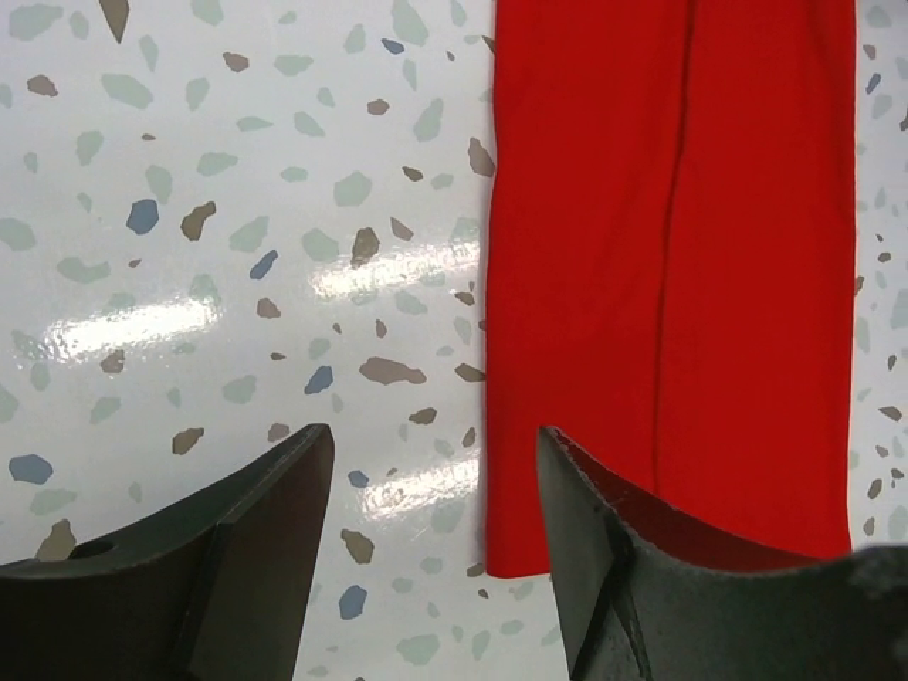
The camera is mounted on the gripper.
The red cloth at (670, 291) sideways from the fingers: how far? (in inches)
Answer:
right by 5
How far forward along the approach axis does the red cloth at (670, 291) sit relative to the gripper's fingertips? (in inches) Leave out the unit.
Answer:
5
